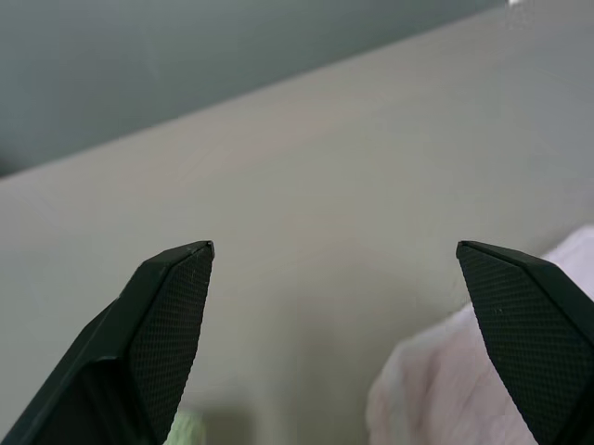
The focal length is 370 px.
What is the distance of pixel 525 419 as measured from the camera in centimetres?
7.4

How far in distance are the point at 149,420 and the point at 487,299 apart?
0.08m

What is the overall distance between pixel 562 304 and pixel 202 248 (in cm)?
7.9

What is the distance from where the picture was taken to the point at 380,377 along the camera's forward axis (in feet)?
0.60

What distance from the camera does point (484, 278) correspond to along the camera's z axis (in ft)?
0.30

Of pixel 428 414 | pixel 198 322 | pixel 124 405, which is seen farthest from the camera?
pixel 428 414

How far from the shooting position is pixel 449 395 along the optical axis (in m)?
0.17

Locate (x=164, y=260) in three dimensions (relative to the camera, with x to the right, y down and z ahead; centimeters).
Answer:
(-2.8, 0.8, 7.9)

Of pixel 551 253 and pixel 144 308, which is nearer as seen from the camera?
pixel 144 308

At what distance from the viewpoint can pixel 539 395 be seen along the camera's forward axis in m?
0.07

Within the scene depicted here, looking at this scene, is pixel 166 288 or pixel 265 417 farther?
pixel 265 417

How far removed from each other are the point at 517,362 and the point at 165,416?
73mm

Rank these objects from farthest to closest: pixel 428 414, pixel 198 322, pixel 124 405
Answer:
pixel 428 414 → pixel 198 322 → pixel 124 405

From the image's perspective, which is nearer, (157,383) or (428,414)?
(157,383)

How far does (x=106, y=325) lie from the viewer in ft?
0.20

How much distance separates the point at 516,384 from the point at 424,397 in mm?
111

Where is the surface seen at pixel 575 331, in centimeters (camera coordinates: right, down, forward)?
(4.7, 1.8, 6.1)

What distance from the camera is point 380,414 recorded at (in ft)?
0.57

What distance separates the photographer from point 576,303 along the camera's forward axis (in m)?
0.07

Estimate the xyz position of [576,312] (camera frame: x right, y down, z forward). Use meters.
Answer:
(0.049, 0.016, 0.063)

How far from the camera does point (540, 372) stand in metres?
0.07

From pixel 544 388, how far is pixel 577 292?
0.02 m
